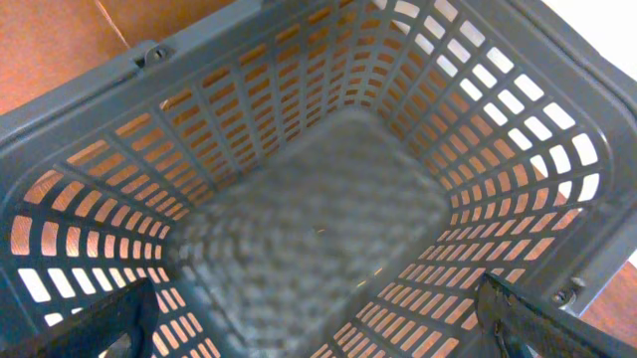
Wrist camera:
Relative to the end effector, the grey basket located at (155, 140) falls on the left.
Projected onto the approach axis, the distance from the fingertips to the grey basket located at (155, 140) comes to 188 millimeters.
